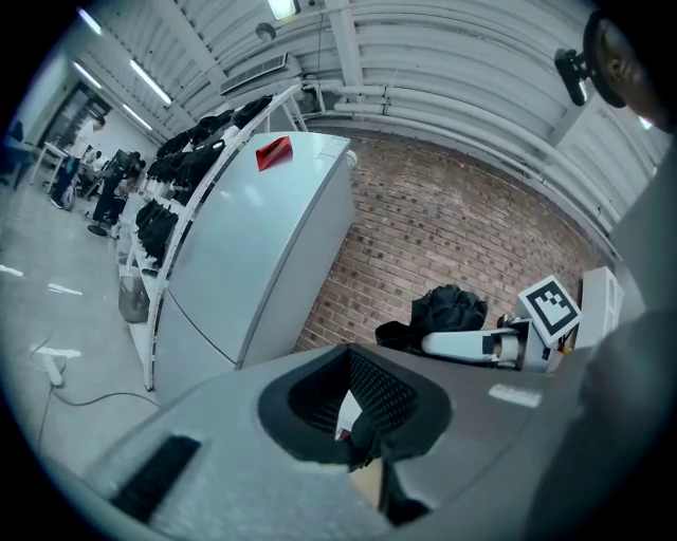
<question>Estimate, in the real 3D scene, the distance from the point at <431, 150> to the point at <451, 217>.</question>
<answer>It comes to 0.699 m.</answer>
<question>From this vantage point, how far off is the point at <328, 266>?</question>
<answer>Maybe 0.913 m.</answer>
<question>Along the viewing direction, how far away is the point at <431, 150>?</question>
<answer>It's about 1.108 m away.</answer>
